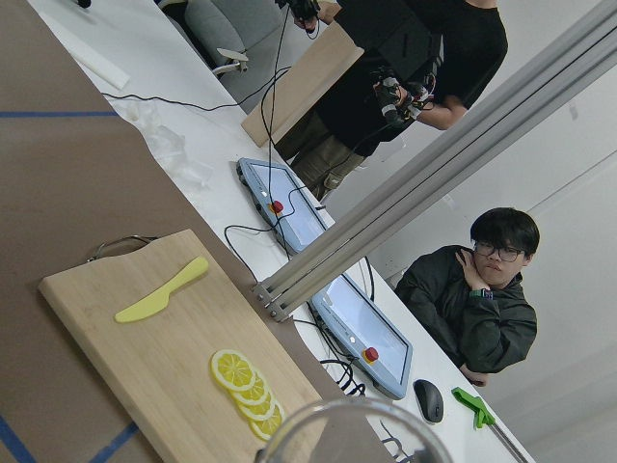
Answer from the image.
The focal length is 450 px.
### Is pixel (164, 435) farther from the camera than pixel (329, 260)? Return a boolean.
False

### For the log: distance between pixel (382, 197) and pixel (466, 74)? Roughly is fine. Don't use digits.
One thousand one hundred four millimetres

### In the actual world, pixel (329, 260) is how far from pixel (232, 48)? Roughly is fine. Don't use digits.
One thousand eight hundred eighty-seven millimetres

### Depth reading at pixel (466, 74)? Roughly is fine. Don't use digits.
One thousand four hundred eighty-five millimetres

